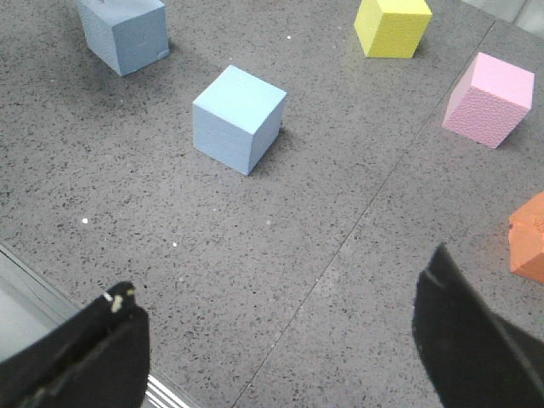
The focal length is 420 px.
Query: Length of the straight line joining the spot at x=70, y=365 and the spot at x=416, y=342 (mm)? Leave out the unit.
Result: 86
Query: Depth comparison between the spot at x=320, y=185 and the spot at x=56, y=252: which is farther?
Result: spot at x=320, y=185
Query: Tell me the distance between the camera and the spot at x=416, y=342. (in mm) Leave out the unit.
Result: 115
